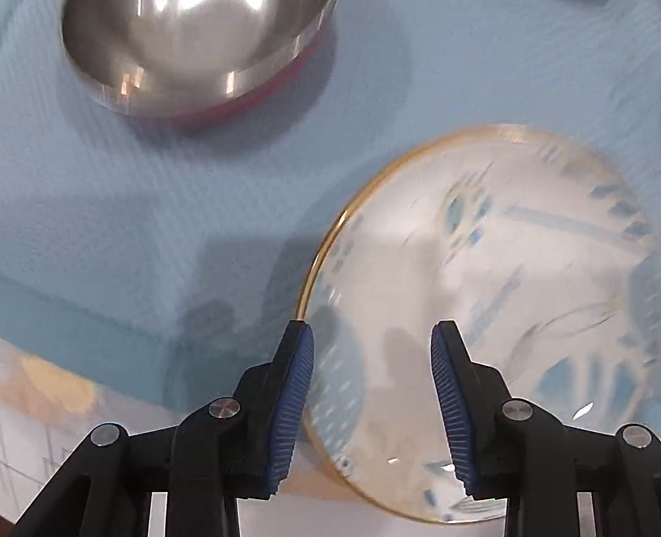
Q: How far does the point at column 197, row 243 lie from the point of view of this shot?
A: about 20.0cm
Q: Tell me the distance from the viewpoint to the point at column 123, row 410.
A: about 20.5cm
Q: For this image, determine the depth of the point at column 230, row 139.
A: about 19.6cm
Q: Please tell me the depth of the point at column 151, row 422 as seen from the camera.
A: about 20.6cm
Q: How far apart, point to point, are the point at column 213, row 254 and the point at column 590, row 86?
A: about 24.7cm
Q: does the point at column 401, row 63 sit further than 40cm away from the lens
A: nope
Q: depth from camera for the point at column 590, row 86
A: about 19.8cm
